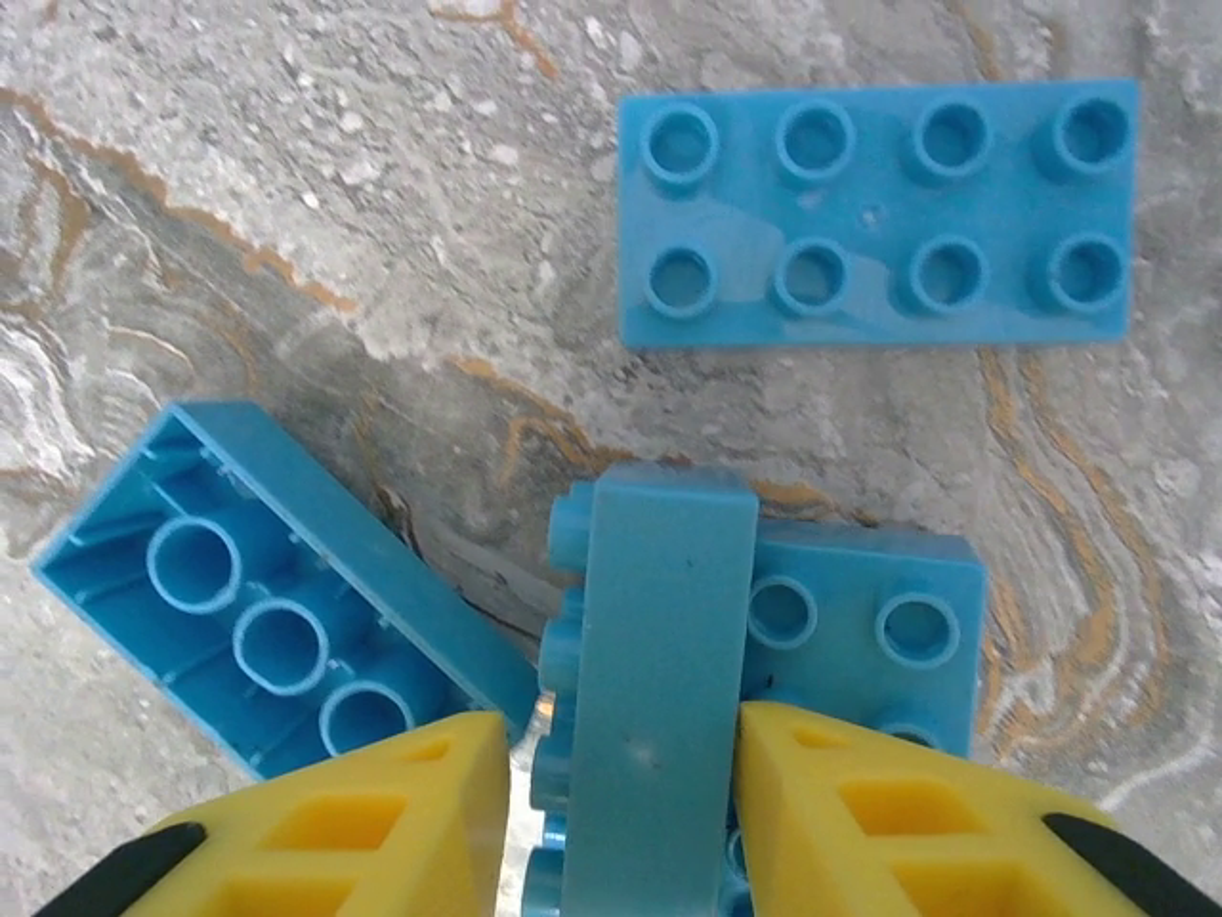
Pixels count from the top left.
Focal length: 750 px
How long do you think the eight-stud brick at column 879, row 211 is? (Unit: centimetres) Answer: close to 6 centimetres
Check whether the eight-stud brick at column 879, row 211 measures more than 2 centimetres from side to side. Answer: yes
Length of the straight line joining the overturned brick at column 268, row 612 and the flat brick at column 898, row 621? (Unit: centimetres) Answer: My estimate is 8 centimetres.
